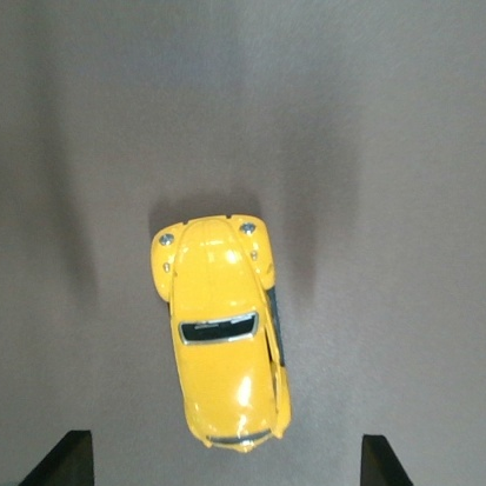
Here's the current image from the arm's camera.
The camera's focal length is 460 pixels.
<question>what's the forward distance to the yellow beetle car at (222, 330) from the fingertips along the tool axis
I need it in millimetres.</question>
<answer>12 mm</answer>
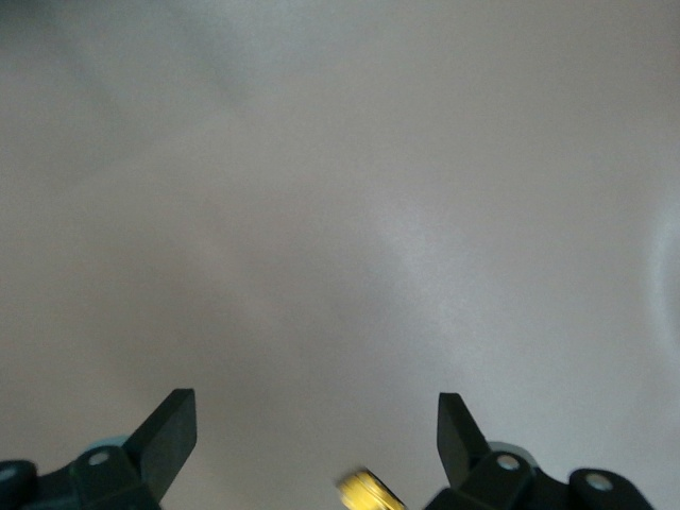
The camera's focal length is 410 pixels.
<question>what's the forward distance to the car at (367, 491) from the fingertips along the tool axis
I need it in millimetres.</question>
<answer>326 mm</answer>
